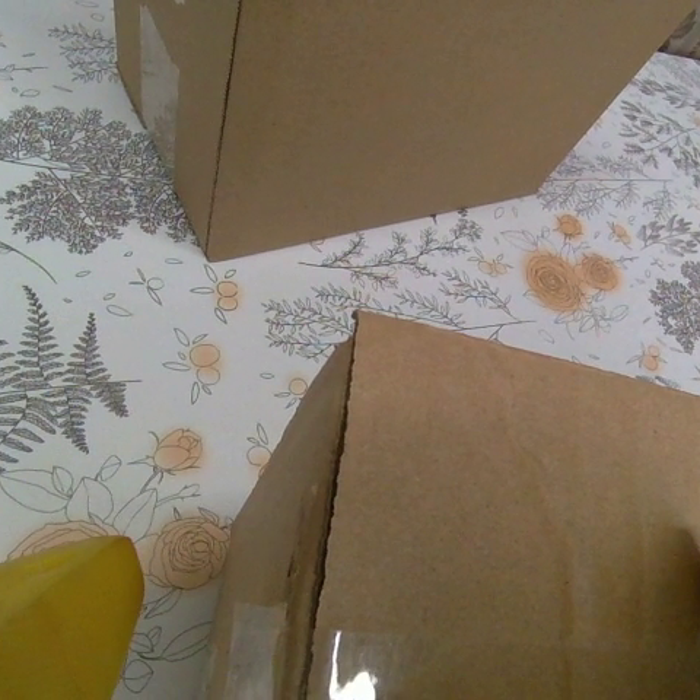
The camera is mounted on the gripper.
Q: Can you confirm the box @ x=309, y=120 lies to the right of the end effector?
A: No
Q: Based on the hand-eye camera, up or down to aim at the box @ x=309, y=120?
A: Up
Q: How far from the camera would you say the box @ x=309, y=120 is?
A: Roughly 8.5 inches
